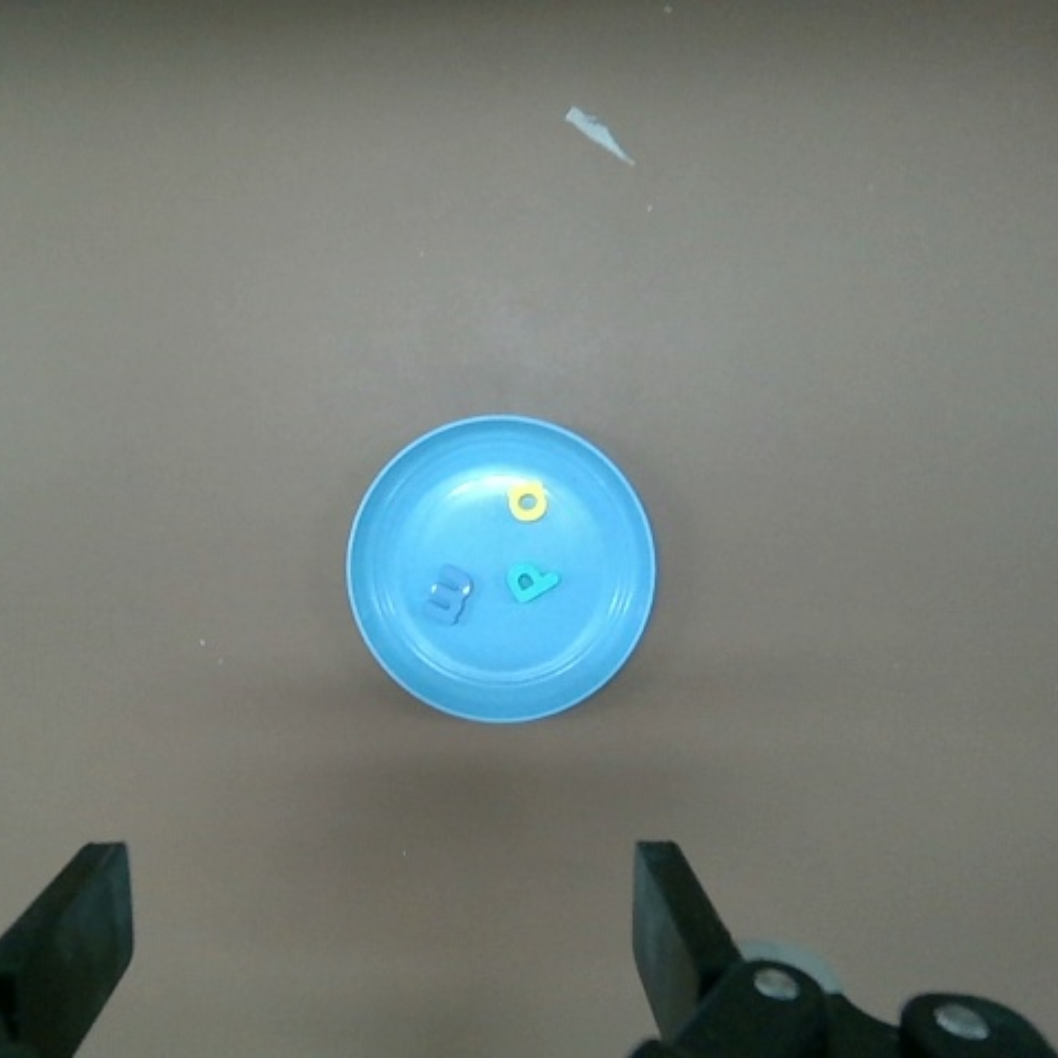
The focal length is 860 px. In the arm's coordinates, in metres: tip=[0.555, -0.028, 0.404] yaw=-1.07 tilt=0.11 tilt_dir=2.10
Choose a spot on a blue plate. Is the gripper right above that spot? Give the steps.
Blue plate: at (503, 567)
Going straight down, the gripper lands at: (491, 576)
Error right in the picture: about 0.008 m
Error up in the picture: about 0.006 m
Picture right, in the arm's axes = (cos(yaw), sin(yaw)) = (cos(-1.07), sin(-1.07)) = (0.480, -0.877)
Picture up, in the arm's axes = (-sin(yaw), cos(yaw)) = (0.877, 0.480)
Move = error right * picture right + error up * picture up = 0.008 * (0.480, -0.877) + 0.006 * (0.877, 0.480) = (0.009, -0.004) m
Goal = tip + move = (0.555, -0.028) + (0.009, -0.004) = (0.564, -0.032) m
Distance to move = sqrt(0.009^2 + (-0.004)^2) = 0.010 m
Lined up (within 0.02 m)? 0.010 < 0.02, so yes
